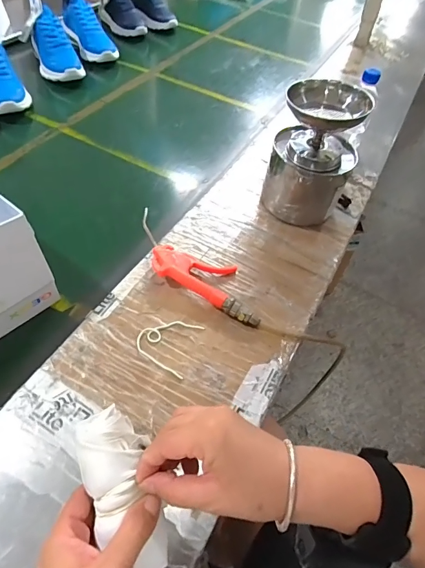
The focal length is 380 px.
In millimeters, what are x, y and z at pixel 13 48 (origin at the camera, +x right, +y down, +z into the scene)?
(-588, -695, 1111)

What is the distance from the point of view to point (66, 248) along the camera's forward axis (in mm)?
615

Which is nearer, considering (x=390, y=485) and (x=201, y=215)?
(x=390, y=485)

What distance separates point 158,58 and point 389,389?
4.599ft

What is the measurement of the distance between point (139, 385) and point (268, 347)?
18.0 cm

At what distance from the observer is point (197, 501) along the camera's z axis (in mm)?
263

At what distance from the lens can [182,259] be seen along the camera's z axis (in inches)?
22.30

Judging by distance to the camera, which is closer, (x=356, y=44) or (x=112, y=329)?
(x=112, y=329)

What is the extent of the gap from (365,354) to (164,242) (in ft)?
3.564

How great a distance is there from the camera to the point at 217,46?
126.8 cm

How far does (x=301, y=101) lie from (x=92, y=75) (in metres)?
0.749

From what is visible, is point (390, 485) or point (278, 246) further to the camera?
point (278, 246)

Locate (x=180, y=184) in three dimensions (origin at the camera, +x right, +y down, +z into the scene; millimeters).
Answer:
(-64, -201, 757)

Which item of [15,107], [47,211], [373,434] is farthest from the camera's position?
[373,434]

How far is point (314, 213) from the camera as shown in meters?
0.667

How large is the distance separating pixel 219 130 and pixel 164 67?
0.357m

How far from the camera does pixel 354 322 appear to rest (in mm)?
1495

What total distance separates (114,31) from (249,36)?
53.0 centimetres

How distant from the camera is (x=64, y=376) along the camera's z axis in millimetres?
461

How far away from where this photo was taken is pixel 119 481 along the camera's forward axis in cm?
27.8

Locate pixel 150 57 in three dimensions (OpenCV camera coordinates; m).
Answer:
(-0.211, -0.772, 1.288)

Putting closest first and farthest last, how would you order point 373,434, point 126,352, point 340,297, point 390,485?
point 390,485
point 126,352
point 373,434
point 340,297

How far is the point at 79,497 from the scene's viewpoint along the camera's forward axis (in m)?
0.282
